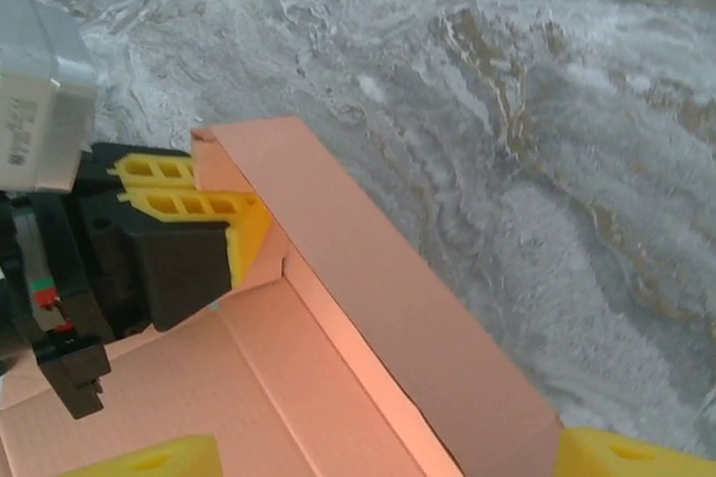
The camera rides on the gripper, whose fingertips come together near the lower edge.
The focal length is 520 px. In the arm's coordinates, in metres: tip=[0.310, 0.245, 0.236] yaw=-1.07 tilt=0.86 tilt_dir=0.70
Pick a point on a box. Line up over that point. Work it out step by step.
Box: pixel (387, 444)
Where the gripper would land: (475, 469)
Error right in the image: about -0.033 m
Error up in the image: about 0.010 m
Image right, in the arm's axes = (cos(yaw), sin(yaw)) = (cos(-1.07), sin(-1.07)) = (0.480, -0.877)
Image up, in the arm's axes = (-sin(yaw), cos(yaw)) = (0.877, 0.480)
Move = error right * image right + error up * image up = -0.033 * (0.480, -0.877) + 0.010 * (0.877, 0.480) = (-0.007, 0.034) m
Goal = tip + move = (0.310, 0.245) + (-0.007, 0.034) = (0.303, 0.279) m
Distance to move = sqrt((-0.007)^2 + 0.034^2) = 0.035 m
Already lined up (within 0.02 m)? 0.035 >= 0.02, so no
